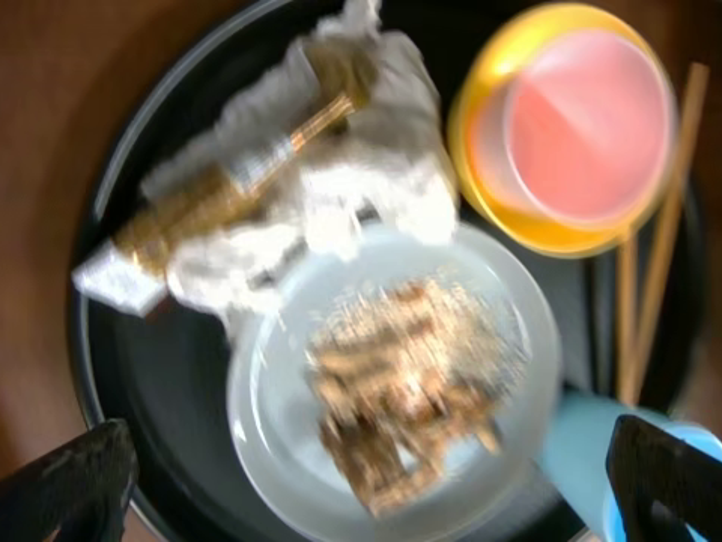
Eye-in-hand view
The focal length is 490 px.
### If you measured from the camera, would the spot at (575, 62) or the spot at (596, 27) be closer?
the spot at (575, 62)

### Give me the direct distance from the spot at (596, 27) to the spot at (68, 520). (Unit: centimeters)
approx. 27.3 centimeters

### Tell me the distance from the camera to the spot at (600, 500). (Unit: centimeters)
approx. 22.8 centimeters

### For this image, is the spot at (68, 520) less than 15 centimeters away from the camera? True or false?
true

